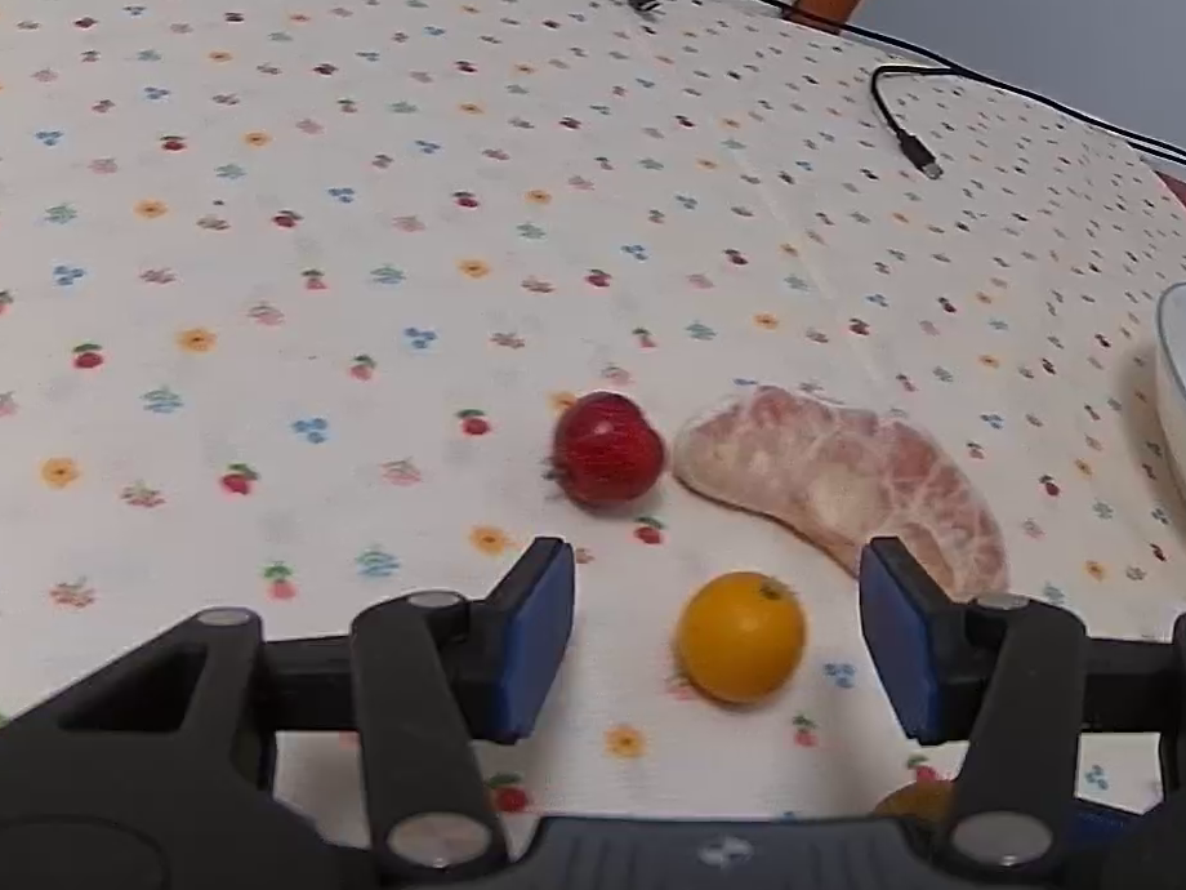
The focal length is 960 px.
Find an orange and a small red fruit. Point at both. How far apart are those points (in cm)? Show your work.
Orange: at (741, 626), depth ≈ 17.3 cm
Small red fruit: at (605, 450), depth ≈ 19.5 cm
Gap across the image ≈ 4.1 cm
Depth gap = 19.5 - 17.3 = 2.2 cm
Distance = √(gap across the image² + depth gap²) = √(4.1² + 2.2²) = 4.7 cm
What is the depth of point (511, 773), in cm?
15.0
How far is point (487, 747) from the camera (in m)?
0.152
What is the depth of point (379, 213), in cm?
24.9
